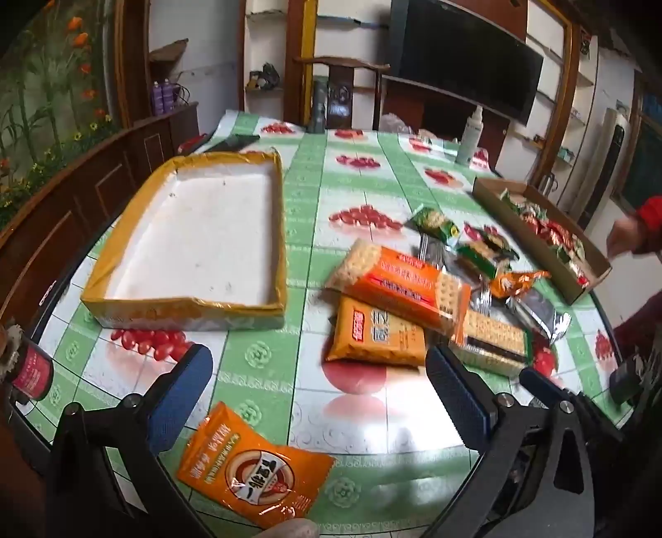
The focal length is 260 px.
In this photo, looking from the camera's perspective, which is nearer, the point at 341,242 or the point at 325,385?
the point at 325,385

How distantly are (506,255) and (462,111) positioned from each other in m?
1.760

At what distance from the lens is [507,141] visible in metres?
1.471

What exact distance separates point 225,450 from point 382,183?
1.383 feet

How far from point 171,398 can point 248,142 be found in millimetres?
572

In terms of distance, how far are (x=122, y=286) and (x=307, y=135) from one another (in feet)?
1.806

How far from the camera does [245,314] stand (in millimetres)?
181

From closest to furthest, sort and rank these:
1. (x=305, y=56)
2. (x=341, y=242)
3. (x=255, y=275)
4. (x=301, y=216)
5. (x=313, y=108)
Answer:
(x=255, y=275) < (x=341, y=242) < (x=301, y=216) < (x=313, y=108) < (x=305, y=56)

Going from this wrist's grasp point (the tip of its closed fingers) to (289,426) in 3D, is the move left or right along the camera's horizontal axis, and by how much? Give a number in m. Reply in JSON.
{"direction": "left", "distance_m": 0.020}

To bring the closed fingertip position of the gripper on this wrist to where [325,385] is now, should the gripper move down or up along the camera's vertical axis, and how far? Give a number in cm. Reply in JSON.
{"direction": "down", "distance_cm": 4.8}

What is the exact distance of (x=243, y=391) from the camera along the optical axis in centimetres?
16.4

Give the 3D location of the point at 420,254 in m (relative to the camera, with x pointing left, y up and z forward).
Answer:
(-0.115, 0.019, 0.269)

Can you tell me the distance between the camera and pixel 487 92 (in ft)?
3.717

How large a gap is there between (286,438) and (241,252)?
18.7 cm

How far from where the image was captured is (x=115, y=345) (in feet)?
0.559

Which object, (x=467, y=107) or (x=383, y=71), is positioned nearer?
(x=383, y=71)

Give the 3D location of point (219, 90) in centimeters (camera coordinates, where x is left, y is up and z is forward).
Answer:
(66.4, 121.6, 130.2)

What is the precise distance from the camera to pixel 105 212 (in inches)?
34.34

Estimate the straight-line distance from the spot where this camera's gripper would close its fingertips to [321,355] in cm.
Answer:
6.7

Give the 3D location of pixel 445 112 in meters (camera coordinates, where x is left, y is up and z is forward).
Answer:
(-0.888, 1.109, 1.368)

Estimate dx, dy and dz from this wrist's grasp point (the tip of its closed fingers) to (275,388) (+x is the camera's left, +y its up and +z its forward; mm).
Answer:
(30, -50, 38)

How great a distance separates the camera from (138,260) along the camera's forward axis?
0.243 meters

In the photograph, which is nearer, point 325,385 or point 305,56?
point 325,385

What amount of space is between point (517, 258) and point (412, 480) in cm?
32.8

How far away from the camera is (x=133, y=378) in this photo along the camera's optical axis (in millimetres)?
154

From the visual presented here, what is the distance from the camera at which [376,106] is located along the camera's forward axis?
1.023m

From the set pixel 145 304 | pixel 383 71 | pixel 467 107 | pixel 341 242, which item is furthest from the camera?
pixel 467 107
